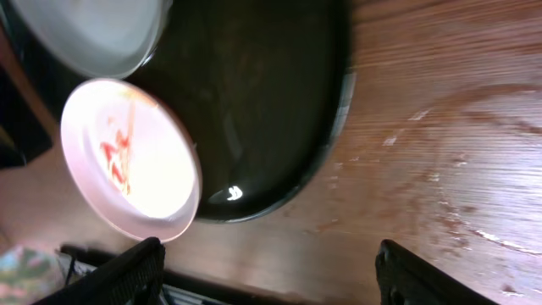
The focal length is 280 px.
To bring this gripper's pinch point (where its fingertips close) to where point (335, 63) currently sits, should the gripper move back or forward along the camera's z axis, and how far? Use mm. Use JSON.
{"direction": "forward", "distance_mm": 93}

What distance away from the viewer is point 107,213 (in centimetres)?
36.0

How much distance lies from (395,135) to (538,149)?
0.08 meters

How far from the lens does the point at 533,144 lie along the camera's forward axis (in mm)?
164

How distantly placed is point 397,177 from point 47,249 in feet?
2.50

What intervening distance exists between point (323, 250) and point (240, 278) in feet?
0.49

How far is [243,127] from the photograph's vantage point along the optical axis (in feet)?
0.81

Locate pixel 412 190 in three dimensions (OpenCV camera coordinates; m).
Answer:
(0.110, 0.030, 0.209)

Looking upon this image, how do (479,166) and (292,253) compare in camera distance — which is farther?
(292,253)

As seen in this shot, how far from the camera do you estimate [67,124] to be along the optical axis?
30.9 cm

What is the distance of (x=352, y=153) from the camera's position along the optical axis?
21.6 centimetres

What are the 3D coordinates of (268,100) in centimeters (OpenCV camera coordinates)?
(0.0, -4.1, 22.3)

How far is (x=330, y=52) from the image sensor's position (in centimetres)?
18.5

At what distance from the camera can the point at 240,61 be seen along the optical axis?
217 mm

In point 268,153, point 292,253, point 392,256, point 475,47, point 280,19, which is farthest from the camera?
point 292,253

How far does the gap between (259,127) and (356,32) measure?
0.348 ft

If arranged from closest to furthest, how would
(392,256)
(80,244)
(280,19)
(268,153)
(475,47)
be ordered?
(392,256)
(475,47)
(280,19)
(268,153)
(80,244)

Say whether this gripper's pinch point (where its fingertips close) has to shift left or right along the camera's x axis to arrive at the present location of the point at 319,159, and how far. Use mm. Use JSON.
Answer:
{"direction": "right", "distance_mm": 43}

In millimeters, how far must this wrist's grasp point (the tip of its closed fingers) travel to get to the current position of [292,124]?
142

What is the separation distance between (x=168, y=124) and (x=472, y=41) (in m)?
0.24

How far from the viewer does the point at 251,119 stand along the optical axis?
238mm

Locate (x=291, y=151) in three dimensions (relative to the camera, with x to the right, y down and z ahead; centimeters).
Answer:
(2.0, 0.0, 23.5)

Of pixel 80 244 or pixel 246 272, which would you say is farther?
pixel 80 244

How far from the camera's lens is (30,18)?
0.28 metres

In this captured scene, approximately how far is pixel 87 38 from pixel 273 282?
0.34 metres

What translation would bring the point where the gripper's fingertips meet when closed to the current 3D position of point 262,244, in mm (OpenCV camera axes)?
(-7, 72, 220)
